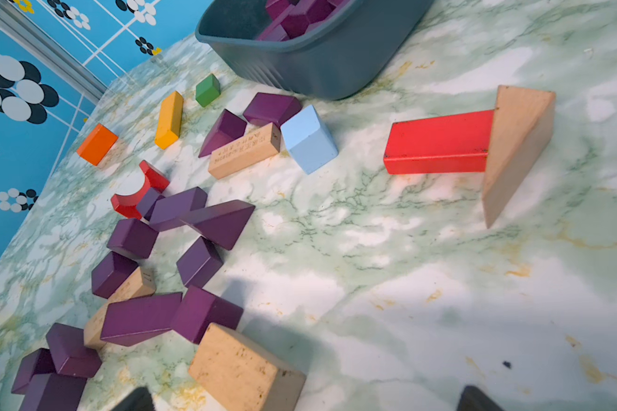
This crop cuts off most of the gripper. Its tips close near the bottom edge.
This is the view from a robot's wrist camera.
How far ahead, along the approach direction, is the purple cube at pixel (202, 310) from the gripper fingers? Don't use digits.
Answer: four inches
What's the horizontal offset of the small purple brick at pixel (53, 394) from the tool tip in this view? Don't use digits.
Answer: left by eight inches
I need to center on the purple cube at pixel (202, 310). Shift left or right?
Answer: left
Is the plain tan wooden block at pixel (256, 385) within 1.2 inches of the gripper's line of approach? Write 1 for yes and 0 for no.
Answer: 0
